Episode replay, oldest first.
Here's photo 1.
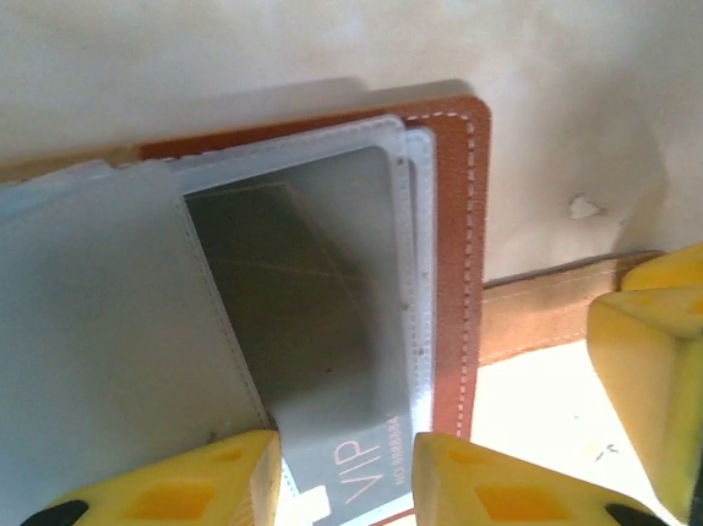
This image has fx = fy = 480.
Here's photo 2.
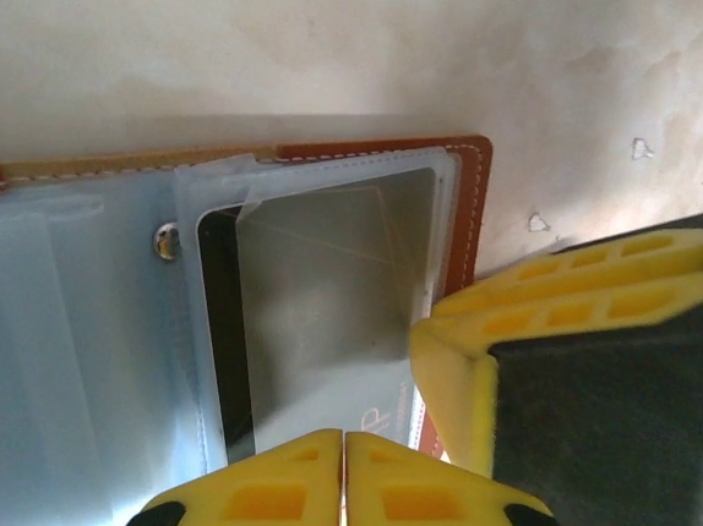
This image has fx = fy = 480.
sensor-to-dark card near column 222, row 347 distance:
3.5 in
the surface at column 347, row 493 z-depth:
2.8 in
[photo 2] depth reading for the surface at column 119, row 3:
2.8 in
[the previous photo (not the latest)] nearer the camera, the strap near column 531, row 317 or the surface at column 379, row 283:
The surface at column 379, row 283
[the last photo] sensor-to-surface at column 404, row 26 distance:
3.9 in
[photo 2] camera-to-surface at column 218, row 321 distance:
3.4 in
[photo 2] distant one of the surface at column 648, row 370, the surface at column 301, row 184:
The surface at column 301, row 184
